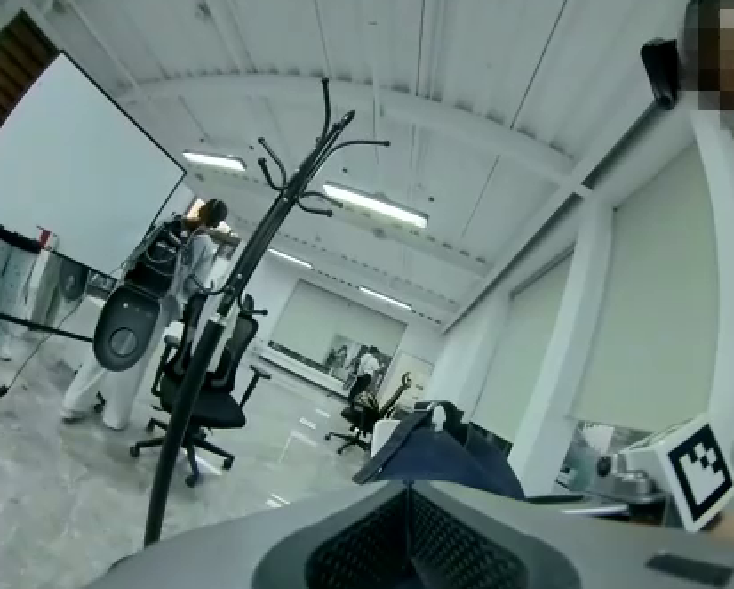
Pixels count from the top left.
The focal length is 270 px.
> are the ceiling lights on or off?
The ceiling lights are on.
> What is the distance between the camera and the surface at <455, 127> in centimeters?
~178 centimeters
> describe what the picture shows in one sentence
A tilted wide-angle view of a bright office with a black coat stand, black office chairs, a large white screen, a person in white pants wearing bulky gear on their back, and a box with a black and white marker at the right.
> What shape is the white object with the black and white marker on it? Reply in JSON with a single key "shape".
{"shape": "box"}
